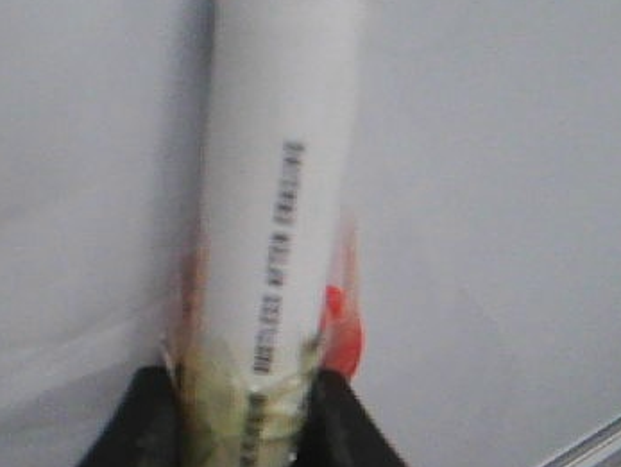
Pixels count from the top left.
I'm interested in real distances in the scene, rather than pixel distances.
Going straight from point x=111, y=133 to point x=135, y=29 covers 1.2 centimeters.
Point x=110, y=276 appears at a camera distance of 10.6 centimeters.
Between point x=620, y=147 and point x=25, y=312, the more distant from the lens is point x=620, y=147.
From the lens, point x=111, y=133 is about 9.2 centimeters away.
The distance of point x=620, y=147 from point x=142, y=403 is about 9.0 centimeters.
